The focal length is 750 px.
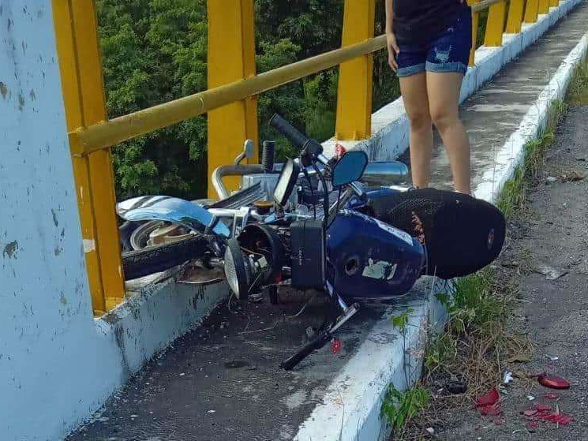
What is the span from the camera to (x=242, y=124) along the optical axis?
3.31 metres

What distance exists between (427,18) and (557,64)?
7242mm

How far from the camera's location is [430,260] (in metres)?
2.87

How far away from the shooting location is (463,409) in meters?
2.56

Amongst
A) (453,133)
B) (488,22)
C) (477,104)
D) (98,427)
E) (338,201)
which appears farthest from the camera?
(488,22)

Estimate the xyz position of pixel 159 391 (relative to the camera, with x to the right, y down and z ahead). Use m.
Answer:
(-0.42, 0.53, 2.30)

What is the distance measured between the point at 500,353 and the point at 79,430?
1.61 meters

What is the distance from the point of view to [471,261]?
2.95 metres

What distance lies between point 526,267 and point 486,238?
0.87 m

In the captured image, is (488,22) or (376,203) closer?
(376,203)

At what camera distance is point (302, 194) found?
2740mm

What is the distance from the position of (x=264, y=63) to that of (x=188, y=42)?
279 cm

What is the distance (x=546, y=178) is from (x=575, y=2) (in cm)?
1841

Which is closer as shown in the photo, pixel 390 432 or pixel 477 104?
pixel 390 432

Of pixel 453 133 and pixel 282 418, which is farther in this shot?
pixel 453 133

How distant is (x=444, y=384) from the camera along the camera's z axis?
8.83 ft

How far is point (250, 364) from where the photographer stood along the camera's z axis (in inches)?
97.5

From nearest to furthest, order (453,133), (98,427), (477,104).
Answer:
1. (98,427)
2. (453,133)
3. (477,104)

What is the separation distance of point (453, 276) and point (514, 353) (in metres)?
0.37

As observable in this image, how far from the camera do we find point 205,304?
2801mm

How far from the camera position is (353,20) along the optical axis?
196 inches

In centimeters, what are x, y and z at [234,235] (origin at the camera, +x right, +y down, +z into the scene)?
(-20, 5, 248)

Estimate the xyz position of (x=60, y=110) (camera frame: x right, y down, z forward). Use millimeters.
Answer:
(-614, -290, 1946)
